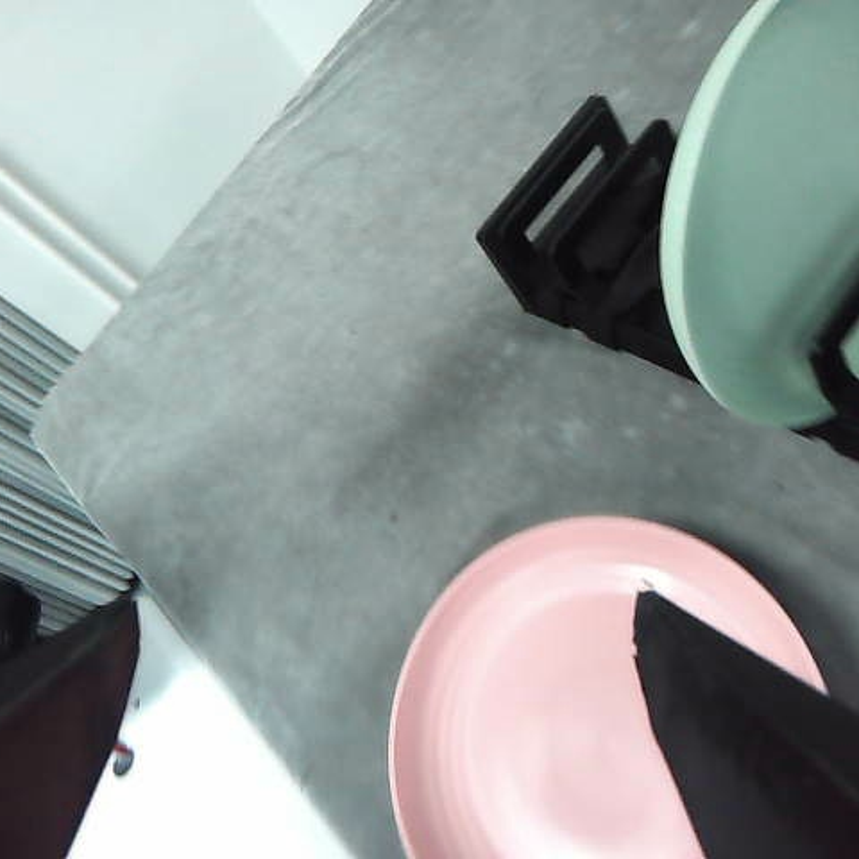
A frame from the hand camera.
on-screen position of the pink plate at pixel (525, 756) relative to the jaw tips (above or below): below
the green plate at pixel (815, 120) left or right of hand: right
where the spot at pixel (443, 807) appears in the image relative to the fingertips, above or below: below
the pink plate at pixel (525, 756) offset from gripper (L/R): 67mm to the right
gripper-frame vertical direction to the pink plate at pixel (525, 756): down
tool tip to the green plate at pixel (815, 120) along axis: 253mm
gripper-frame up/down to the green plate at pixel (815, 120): 69mm up
